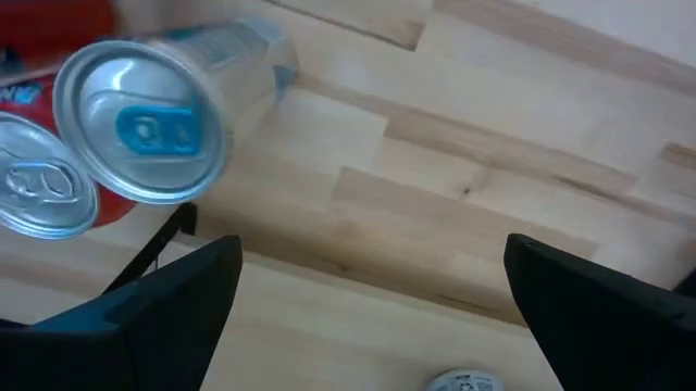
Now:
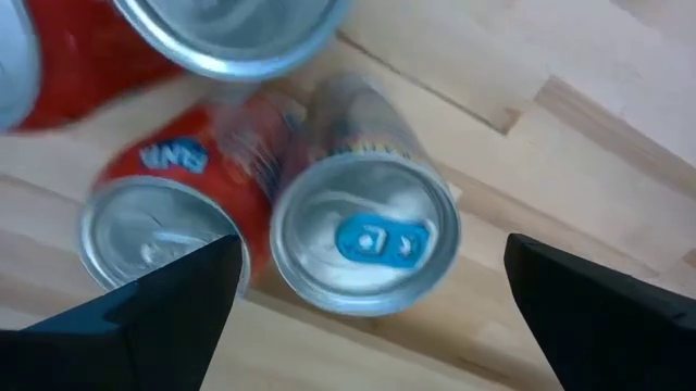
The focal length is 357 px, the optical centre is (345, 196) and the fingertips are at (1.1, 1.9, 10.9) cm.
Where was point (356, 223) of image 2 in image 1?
[128, 116]
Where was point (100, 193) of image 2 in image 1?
out of view
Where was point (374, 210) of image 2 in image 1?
[141, 102]
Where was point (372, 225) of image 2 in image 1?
[143, 116]
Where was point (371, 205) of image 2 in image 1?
[137, 99]
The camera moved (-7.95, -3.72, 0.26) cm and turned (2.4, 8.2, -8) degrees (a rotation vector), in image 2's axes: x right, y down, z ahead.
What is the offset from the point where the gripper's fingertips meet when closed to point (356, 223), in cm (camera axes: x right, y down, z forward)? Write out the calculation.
In image 1: (128, 116)
Lens distortion: small
Without the rotation = (128, 116) rotated by (-2.4, -8.2, 8) degrees = (68, 88)
Parallax in x = 68 - 356 = -288 px
Pixels from centre = 68 - 345 = -277 px
Depth = (focal length · move right - pixels from centre · move ahead) / parallax = (357 · (-7.95) - (-277) · 0.26) / (-288) = (-2838.15 - (-72.02)) / (-288) = -2766.13 / (-288) = 9.6 cm
Right of the camera = (x - centre x) · depth / focal length = (356 - 345) · 9.6 / 357 = 0.3 cm
Down from the camera = (y - centre y) · depth / focal length = (223 - 196) · 9.6 / 357 = 0.7 cm
From the fingertips = (right, down, depth) - fingertips = (0.3, 0.7, 9.6) - (1.1, 1.9, 10.9) = (-0.8, -1.2, -1.3) cm
Is that point where the fingertips would close? maybe
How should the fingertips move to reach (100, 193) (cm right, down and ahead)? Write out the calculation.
In image 1: out of view, so can't triangulate
Estimated depth ≈ 10.2 cm
Right of the camera = (x - centre x) · depth / focal length = (100 - 345) · 10.2 / 357 = -7.0 cm
Down from the camera = (y - centre y) · depth / focal length = (193 - 196) · 10.2 / 357 = -0.1 cm
From the fingertips = (right, down, depth) - fingertips = (-7.0, -0.1, 10.2) - (1.1, 1.9, 10.9) = (-8.1, -2.0, -0.7) cm
Is that point where the fingertips would close? no
